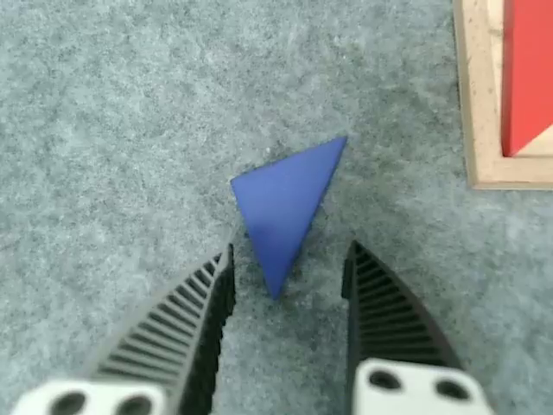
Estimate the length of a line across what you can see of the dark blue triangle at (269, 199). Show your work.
True span ≈ 2.9 cm
Edges: (231, 182), (313, 219)
Apparent span = √((313 - 231)² + (219 - 182)²) = 90 px
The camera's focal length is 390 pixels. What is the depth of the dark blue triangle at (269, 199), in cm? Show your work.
Depth = focal length × true span / apparent span = 390 × 2.9 / 90 = 12.6 cm
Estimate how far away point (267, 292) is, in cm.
13.1
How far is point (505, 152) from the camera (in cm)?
12.9
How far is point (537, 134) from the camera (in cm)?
12.7
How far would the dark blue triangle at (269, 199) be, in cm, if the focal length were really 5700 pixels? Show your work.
Depth = focal length × true span / apparent span = 5700 × 2.9 / 90 = 183.7 cm
